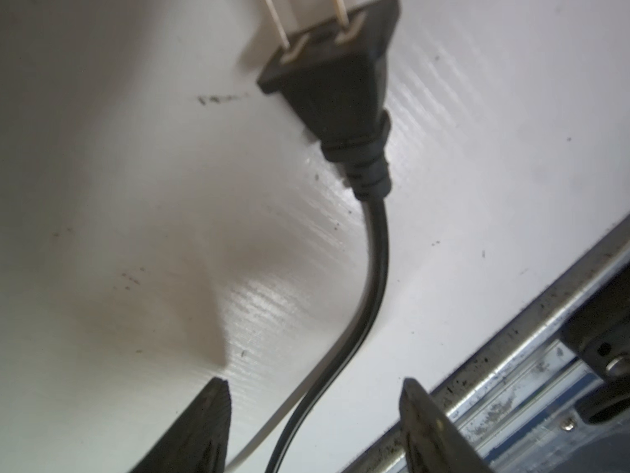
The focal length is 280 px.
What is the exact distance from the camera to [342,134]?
0.209 ft

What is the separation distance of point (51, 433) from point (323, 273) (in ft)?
0.37

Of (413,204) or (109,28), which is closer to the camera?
(109,28)

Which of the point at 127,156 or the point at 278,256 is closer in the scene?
the point at 127,156

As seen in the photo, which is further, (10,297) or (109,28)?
(10,297)

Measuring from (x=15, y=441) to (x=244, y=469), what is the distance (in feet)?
0.29

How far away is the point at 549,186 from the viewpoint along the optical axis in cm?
9.7

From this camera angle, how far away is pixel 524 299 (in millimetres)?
122

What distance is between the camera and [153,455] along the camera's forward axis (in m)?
0.06

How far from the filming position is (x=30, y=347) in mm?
84

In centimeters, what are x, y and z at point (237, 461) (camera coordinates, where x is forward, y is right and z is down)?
(13.0, -3.6, 9.8)

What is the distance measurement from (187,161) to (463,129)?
0.08 m

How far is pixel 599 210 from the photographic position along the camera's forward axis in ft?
0.35

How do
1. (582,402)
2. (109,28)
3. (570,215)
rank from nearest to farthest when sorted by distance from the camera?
(109,28) < (570,215) < (582,402)

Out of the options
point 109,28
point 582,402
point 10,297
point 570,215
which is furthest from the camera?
point 582,402

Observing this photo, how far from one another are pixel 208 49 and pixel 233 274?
5.6 centimetres

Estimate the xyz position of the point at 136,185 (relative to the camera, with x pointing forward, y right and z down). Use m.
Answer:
(0.071, -0.045, -0.012)

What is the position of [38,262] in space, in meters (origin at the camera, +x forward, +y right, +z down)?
(0.074, -0.074, 0.006)

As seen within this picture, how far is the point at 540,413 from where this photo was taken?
6.34 inches

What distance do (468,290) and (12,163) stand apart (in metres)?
0.14

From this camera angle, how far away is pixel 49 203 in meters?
0.07

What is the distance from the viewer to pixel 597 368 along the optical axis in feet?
0.44

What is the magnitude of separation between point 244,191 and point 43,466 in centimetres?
12.9
